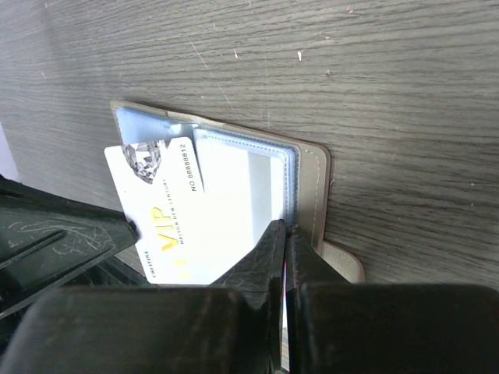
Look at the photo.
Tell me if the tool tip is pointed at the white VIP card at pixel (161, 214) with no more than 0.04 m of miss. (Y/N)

N

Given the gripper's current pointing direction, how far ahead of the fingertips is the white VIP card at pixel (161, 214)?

2.7 cm

